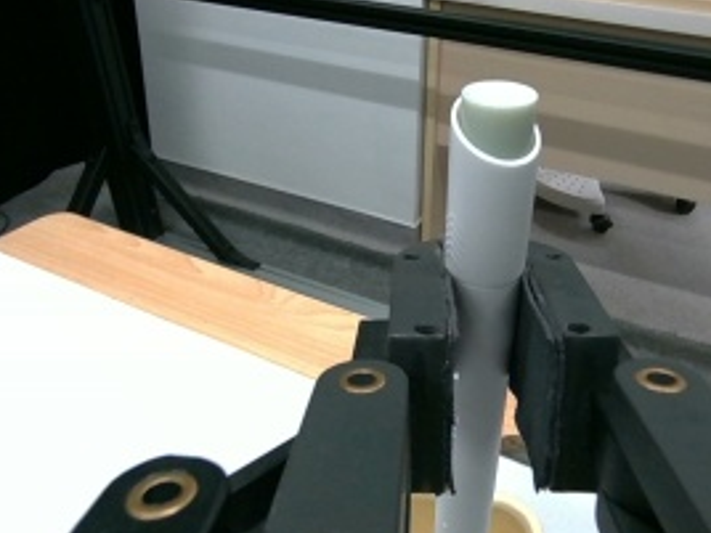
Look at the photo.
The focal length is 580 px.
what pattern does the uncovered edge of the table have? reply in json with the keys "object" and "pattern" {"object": "table edge", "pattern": "wood grain"}
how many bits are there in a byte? eight bits
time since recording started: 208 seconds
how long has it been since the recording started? 208 seconds
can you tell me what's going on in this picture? a black robot gripper is holding a white tube-like object upright near a table with a white surface and a wood-look edge, with a whiteboard-like panel and grey floor behind.
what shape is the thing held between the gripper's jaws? it's a long, thin cylinder with a slanted opening near the top.
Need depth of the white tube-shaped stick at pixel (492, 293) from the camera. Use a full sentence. The white tube-shaped stick at pixel (492, 293) is at a depth of 91 mm.
